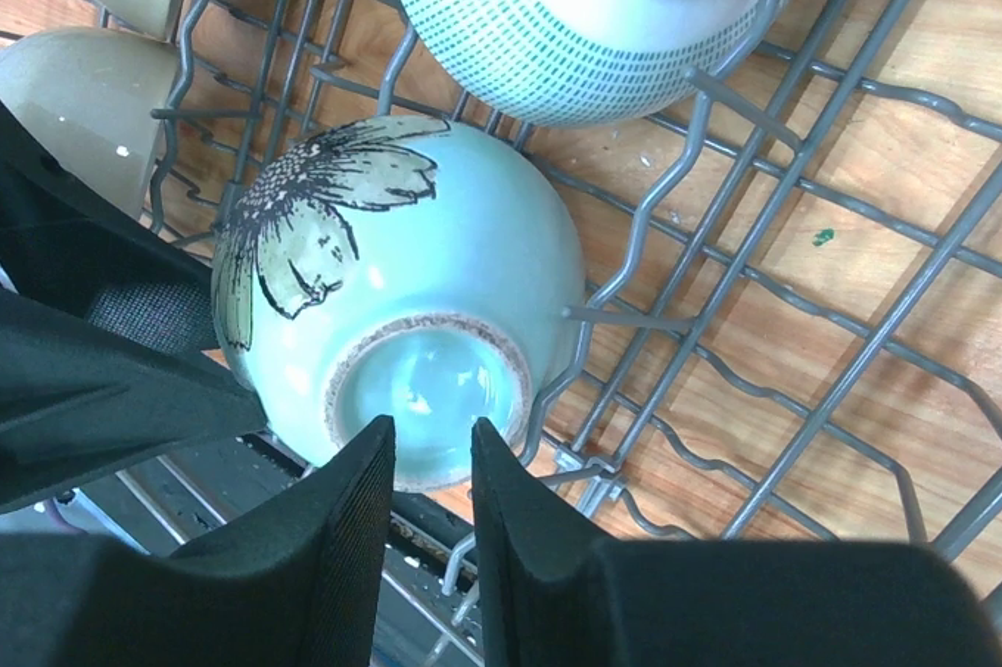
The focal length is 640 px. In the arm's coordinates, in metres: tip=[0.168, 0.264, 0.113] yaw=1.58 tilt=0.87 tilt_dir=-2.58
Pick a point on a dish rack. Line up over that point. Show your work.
Dish rack: at (273, 115)
Spot straight below the gripper: (584, 365)
Error right in the image ≈ -0.151 m
Error up in the image ≈ 0.102 m
Image right, in the arm's axes = (cos(yaw), sin(yaw)) = (cos(1.58), sin(1.58)) = (-0.009, 1.000)
Image up, in the arm's axes = (-sin(yaw), cos(yaw)) = (-1.000, -0.009)
Move = error right · image right + error up · image up = -0.151 · (-0.009, 1.000) + 0.102 · (-1.000, -0.009) = (-0.101, -0.152) m
New position = tip + move = (0.168, 0.264) + (-0.101, -0.152) = (0.067, 0.112) m
Distance to move = √((-0.101)² + (-0.152)²) = 0.182 m
Already lined up (within 0.02 m)? 0.182 ≥ 0.02, so no
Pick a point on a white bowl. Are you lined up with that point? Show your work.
White bowl: at (400, 273)
Spot straight below the gripper: (584, 365)
Error right in the image ≈ -0.012 m
Error up in the image ≈ 0.036 m
Image right, in the arm's axes = (cos(yaw), sin(yaw)) = (cos(1.58), sin(1.58)) = (-0.009, 1.000)
Image up, in the arm's axes = (-sin(yaw), cos(yaw)) = (-1.000, -0.009)
Move = error right · image right + error up · image up = -0.012 · (-0.009, 1.000) + 0.036 · (-1.000, -0.009) = (-0.036, -0.012) m
New position = tip + move = (0.168, 0.264) + (-0.036, -0.012) = (0.132, 0.252) m
Distance to move = √((-0.036)² + (-0.012)²) = 0.038 m
Lined up (within 0.02 m)? 0.038 ≥ 0.02, so no
